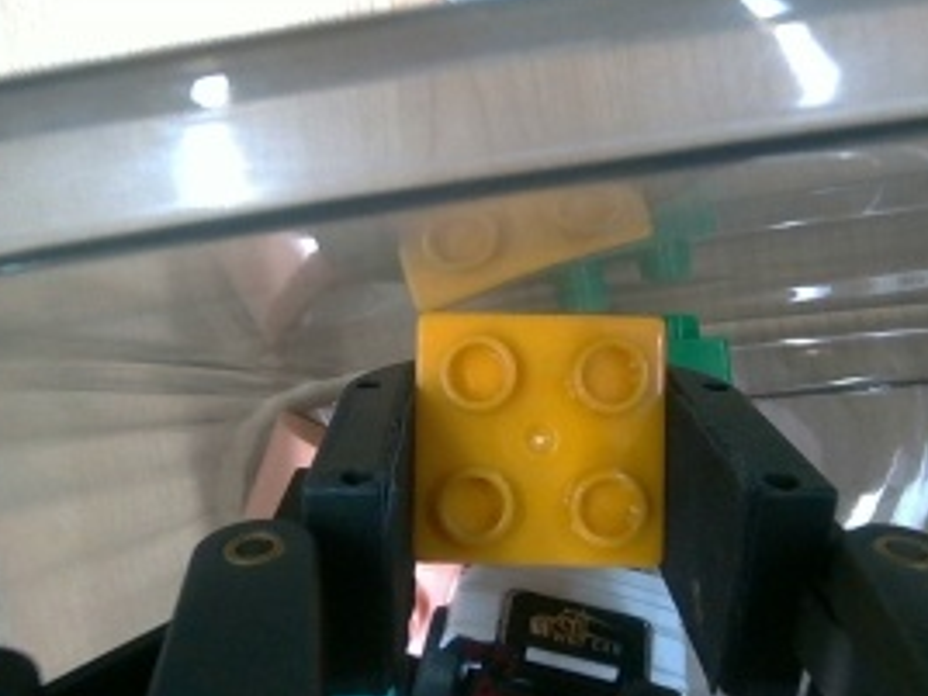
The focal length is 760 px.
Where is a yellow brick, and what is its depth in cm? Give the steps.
Location: (538, 386)
Endpoints: (540, 316), (540, 562)
Apparent size = 562 - 316 = 246 px
Physical size: about 3.3 cm
Depth = focal length * physical size / apparent size = 760 * 3.3 / 246 = 10.2 cm
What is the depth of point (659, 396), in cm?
10.1
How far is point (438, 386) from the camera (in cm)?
10.4
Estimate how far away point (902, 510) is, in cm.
16.5
